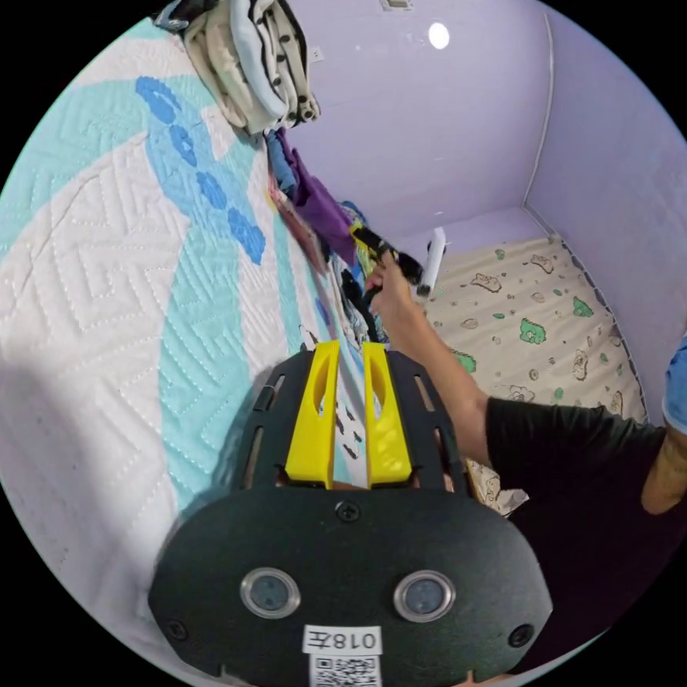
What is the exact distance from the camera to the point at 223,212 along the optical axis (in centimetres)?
20.5

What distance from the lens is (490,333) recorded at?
5.315ft

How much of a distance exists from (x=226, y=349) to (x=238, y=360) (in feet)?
0.043

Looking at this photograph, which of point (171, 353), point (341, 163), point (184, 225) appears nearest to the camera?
point (171, 353)

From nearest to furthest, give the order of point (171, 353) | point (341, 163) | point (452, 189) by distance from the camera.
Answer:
1. point (171, 353)
2. point (341, 163)
3. point (452, 189)

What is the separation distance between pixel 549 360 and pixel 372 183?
2.227 metres

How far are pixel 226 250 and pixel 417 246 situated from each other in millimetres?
2470

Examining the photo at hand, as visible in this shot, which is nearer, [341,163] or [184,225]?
[184,225]

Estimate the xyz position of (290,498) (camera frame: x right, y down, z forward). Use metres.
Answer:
(-0.015, 0.042, 0.050)

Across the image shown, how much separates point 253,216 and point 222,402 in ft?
0.992

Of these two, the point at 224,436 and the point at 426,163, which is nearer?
the point at 224,436

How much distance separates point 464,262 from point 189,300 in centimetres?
239.1

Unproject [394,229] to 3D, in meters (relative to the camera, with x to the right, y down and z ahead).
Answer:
(0.560, -1.279, 2.214)

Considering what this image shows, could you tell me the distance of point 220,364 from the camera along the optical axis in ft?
0.439

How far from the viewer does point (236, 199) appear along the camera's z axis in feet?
0.819

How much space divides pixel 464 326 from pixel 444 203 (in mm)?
1451

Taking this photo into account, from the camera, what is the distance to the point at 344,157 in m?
1.365

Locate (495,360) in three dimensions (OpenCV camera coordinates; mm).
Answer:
(1261, 147, 1544)

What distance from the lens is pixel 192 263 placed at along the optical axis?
13.5 cm

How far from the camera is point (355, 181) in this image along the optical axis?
62.66 inches

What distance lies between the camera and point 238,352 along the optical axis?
159mm

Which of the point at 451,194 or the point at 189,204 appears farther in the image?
the point at 451,194

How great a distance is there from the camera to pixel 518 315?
156.6 centimetres
